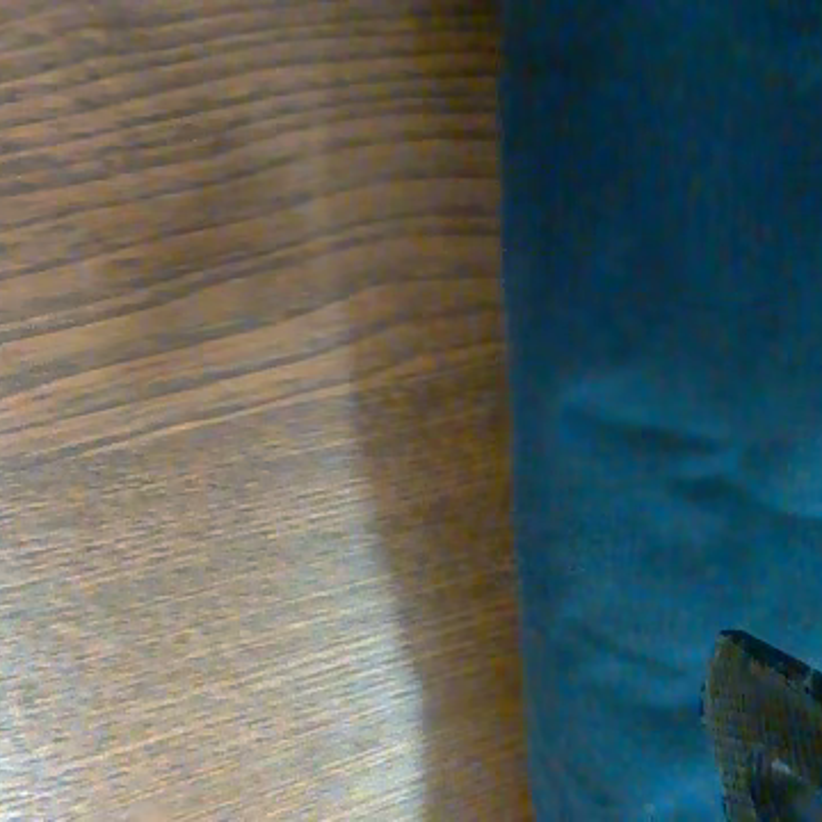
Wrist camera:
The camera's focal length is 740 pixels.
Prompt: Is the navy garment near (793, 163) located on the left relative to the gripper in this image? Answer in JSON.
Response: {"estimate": false}

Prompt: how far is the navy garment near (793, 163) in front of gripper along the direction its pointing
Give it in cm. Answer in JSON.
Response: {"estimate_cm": 7.8}

